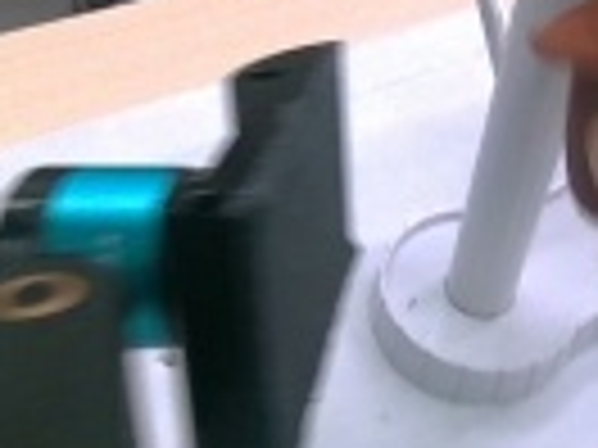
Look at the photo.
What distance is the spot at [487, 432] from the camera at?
Approximately 265 millimetres.
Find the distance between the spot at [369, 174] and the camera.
Estimated at 324 millimetres.
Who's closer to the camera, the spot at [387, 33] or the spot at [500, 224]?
The spot at [500, 224] is the nearer one.
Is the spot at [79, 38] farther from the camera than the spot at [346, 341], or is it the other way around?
It's the spot at [79, 38].
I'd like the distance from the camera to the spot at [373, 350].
280 millimetres.
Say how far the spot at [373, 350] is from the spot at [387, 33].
I get 143 millimetres.
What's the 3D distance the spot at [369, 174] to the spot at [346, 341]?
Looks like 65 millimetres.
